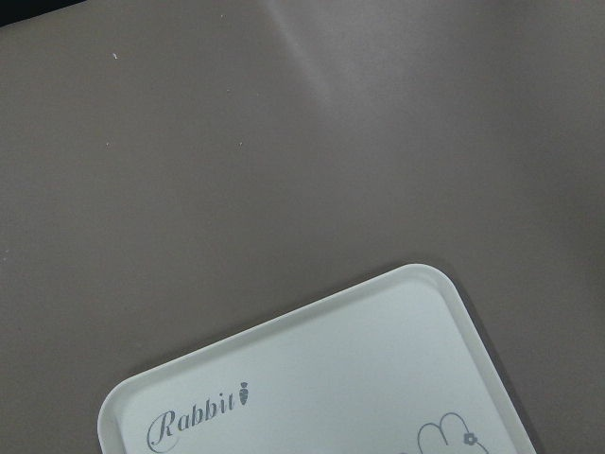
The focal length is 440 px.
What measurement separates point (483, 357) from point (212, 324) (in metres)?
0.225

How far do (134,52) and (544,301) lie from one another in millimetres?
447

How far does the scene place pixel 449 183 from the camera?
0.405m

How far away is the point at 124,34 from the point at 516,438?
1.671ft

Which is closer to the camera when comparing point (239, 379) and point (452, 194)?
point (239, 379)

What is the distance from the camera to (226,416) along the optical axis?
34.8 cm

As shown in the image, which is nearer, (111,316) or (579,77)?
(111,316)

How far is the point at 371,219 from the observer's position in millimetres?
395

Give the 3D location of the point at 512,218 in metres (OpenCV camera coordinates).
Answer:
(0.190, -0.010, 0.398)

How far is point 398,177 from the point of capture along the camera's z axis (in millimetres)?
406

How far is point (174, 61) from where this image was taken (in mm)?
433

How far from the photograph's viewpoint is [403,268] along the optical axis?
1.235 feet

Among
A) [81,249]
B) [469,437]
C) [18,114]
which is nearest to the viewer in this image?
[469,437]

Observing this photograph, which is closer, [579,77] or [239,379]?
[239,379]

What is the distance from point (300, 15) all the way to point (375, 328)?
0.319m

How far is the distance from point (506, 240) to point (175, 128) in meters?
0.320

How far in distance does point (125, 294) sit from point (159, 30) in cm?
26.4

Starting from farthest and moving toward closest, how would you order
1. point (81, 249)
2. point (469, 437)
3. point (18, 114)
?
point (18, 114) → point (81, 249) → point (469, 437)

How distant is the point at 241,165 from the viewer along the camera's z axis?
1.331 ft

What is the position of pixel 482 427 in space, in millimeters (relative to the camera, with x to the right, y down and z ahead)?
(142, 157, 348)

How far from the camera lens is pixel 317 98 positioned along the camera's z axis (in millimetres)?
425

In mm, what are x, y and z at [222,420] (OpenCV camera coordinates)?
(-64, 151, 348)

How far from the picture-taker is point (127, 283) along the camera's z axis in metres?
0.376
